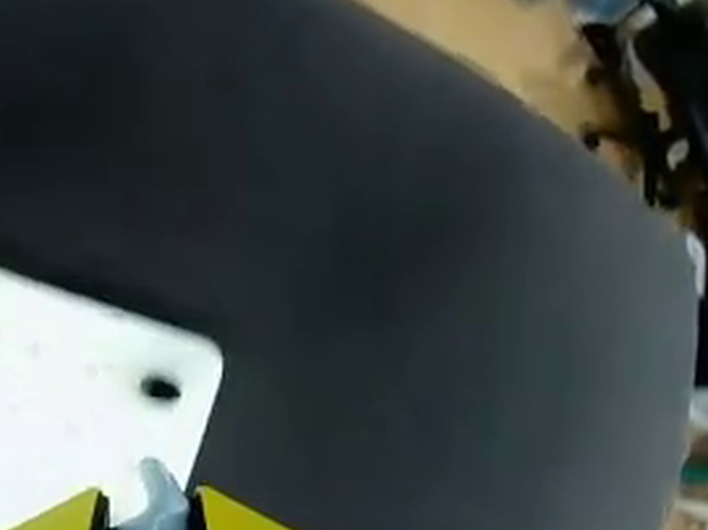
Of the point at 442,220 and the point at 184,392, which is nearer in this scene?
the point at 184,392

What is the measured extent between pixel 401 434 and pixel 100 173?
15.6 cm

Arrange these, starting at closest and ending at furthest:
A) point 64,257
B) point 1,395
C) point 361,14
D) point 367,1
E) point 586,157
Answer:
point 1,395 → point 64,257 → point 361,14 → point 586,157 → point 367,1

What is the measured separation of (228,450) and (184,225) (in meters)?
0.082

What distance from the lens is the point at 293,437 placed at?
0.199 m

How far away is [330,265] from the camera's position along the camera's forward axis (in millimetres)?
218

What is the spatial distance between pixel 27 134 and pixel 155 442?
0.118 metres

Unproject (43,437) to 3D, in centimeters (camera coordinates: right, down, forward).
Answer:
(-9.6, 5.6, 15.0)

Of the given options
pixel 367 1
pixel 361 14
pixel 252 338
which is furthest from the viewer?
pixel 367 1

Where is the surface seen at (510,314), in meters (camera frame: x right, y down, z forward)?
(0.079, 0.023, 0.266)

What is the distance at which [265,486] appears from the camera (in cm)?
19.0

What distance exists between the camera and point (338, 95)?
0.775 feet

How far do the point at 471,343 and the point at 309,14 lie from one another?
0.166m

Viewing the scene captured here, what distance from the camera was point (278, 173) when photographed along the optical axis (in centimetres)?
21.4

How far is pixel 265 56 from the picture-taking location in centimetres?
22.2

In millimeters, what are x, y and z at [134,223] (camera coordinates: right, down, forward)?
(-76, -15, 182)

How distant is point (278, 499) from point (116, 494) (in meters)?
0.061

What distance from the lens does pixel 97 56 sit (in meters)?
0.185

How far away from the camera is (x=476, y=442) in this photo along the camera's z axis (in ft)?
0.800

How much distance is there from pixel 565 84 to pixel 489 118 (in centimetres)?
157.0

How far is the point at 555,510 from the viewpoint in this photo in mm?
269

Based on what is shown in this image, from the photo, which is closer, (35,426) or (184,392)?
(35,426)
